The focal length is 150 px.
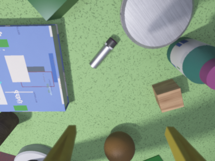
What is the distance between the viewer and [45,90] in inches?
9.19

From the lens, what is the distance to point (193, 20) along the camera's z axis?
211 millimetres

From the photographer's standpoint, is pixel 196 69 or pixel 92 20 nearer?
pixel 196 69

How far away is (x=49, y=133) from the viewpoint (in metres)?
0.305

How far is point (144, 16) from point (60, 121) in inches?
9.21

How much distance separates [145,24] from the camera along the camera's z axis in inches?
7.15

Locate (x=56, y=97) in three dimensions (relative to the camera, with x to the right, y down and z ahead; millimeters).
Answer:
(-80, 26, 238)

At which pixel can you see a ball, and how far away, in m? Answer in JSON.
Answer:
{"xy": [119, 147], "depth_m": 0.252}

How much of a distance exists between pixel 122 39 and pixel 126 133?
166mm

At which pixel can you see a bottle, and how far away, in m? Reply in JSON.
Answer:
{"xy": [194, 60], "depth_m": 0.164}

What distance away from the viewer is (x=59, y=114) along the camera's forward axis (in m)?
0.284

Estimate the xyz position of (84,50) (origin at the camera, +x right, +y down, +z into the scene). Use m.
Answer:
(-0.036, -0.046, 0.232)

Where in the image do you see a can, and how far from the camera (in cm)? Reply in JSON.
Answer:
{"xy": [155, 21], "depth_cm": 18.0}

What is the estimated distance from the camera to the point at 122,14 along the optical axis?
0.180 m

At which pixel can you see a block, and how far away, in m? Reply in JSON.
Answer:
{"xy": [168, 95], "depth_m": 0.223}

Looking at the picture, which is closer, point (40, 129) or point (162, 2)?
point (162, 2)

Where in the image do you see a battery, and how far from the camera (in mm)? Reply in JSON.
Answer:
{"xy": [103, 53], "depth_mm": 218}

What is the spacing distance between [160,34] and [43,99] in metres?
0.194

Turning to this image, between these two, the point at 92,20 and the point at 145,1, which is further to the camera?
the point at 92,20

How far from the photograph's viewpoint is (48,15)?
0.165m

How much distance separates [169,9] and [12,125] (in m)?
0.305

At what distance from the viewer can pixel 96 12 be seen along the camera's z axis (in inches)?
8.24
